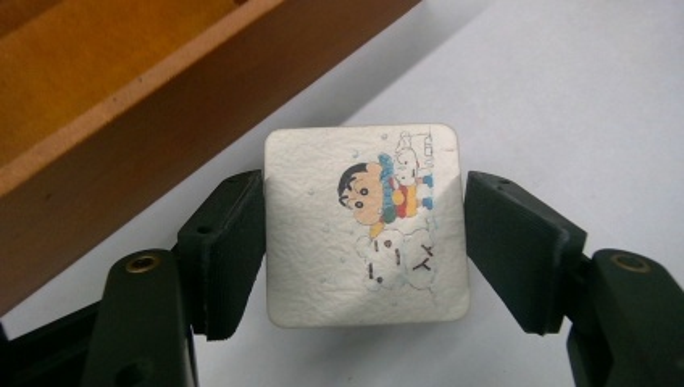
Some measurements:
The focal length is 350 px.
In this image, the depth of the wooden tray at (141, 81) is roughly 94 millimeters.
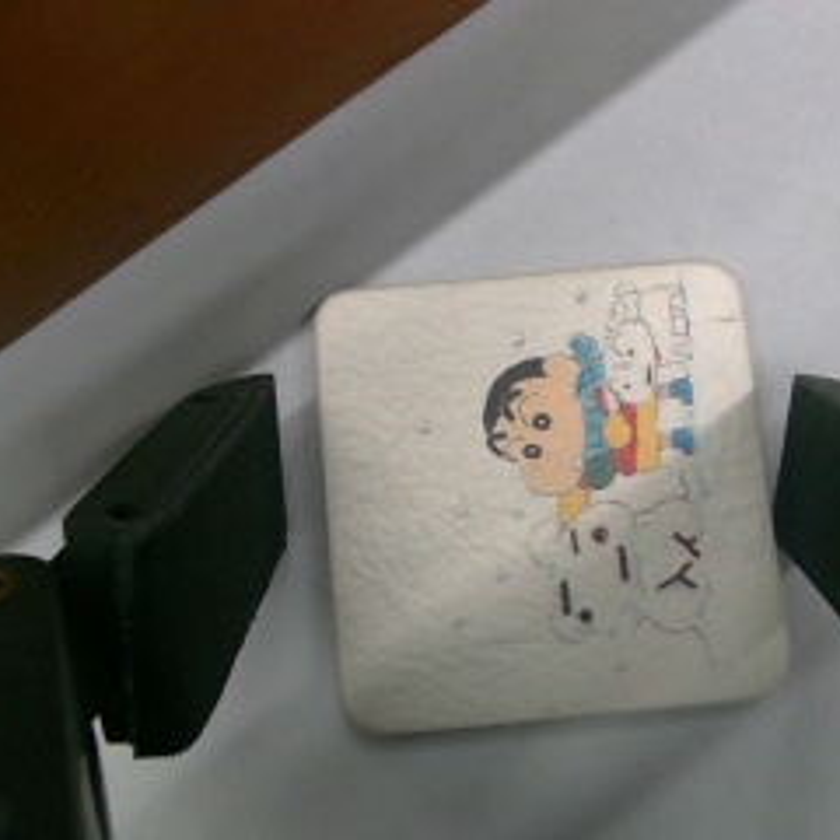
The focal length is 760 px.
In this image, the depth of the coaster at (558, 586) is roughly 97 millimeters.
